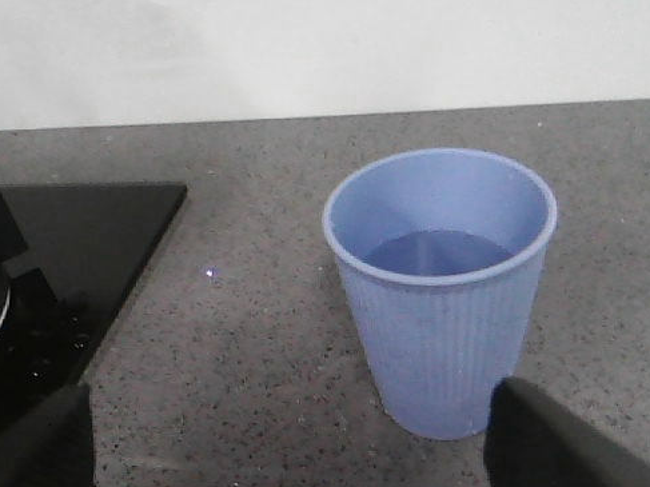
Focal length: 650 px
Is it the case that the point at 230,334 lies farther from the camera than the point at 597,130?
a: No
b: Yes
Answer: a
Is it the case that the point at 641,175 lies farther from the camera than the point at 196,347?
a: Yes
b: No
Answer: a
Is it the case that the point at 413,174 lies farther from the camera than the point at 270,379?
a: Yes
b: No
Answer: b
